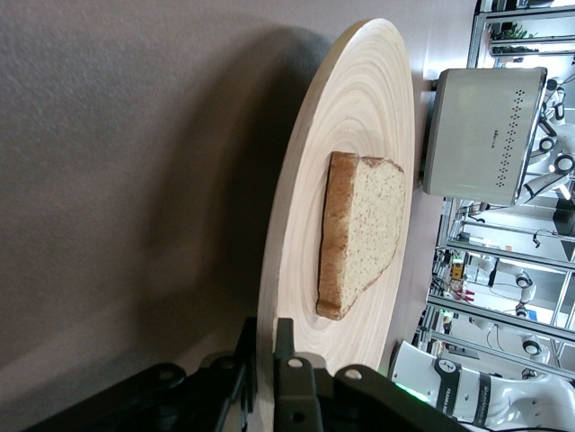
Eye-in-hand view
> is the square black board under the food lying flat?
The board under the food is actually round and pale wood, not square and black.
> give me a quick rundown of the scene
A slice of bread sits on a round pale wooden plate on a grey-brown surface, with black gripper fingers at the plate's edge. A light-coloured toaster-like appliance with a dotted pattern is beyond it. White robot arms and metal framing are visible in the background, and the view is turned sideways.
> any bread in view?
Yes, one slice.
> Quick one: depth of the plate @ 359,90?
Roughly 9.0 inches.
> Which would the camera see as farther away: the toast @ 364,230 or the spot at pixel 508,76?
The spot at pixel 508,76 is further away.
